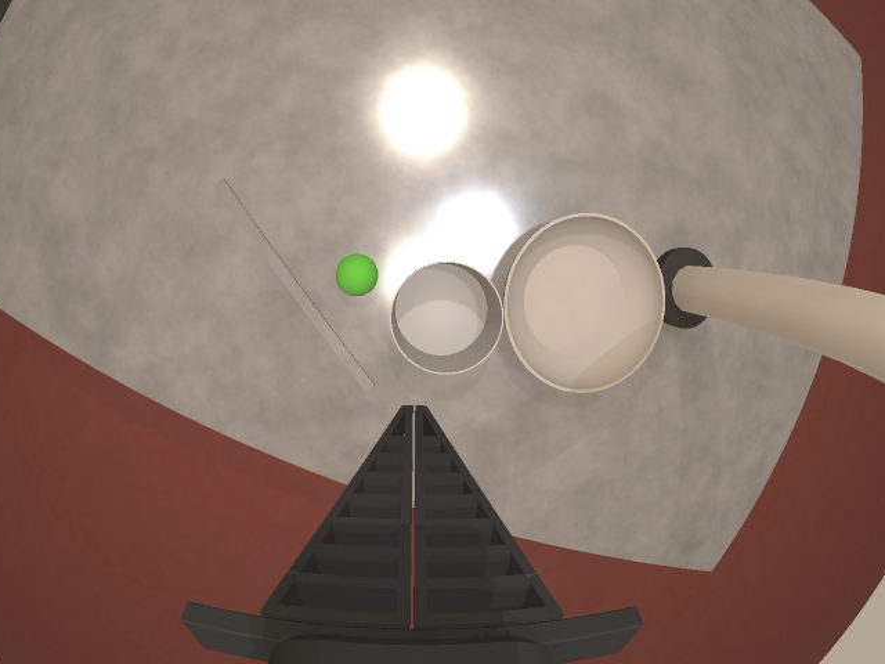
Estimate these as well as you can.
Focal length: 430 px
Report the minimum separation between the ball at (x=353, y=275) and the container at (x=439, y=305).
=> 2.1 cm.
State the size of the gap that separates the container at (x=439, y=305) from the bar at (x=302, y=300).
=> 5.3 cm.
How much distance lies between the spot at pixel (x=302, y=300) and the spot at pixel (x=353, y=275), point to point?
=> 7.2 cm.
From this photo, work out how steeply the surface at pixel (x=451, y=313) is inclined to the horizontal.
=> 0°.
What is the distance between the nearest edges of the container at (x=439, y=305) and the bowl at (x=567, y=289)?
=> 0.6 cm.
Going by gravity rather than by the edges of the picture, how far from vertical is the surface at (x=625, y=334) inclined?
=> 49°.
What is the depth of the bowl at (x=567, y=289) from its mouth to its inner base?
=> 3.8 cm.
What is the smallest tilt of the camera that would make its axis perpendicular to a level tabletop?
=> 10°.
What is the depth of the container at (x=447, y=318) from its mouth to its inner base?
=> 6.4 cm.
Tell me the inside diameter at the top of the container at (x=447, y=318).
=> 9.2 cm.
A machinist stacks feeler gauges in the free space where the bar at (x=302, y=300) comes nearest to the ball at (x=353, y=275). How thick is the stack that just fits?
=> 3.7 cm.
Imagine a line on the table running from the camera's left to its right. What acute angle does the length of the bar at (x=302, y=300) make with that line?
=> 55°.
